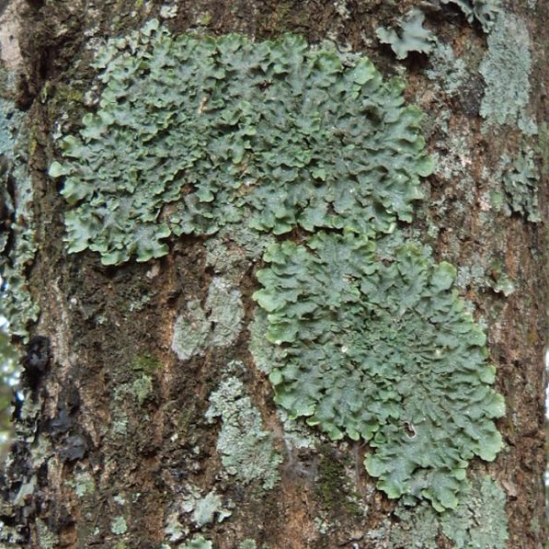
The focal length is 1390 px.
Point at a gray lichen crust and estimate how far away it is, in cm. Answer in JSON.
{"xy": [235, 142], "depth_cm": 60.0}
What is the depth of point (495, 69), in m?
0.624
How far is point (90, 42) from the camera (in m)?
0.624
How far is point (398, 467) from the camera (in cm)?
58.0
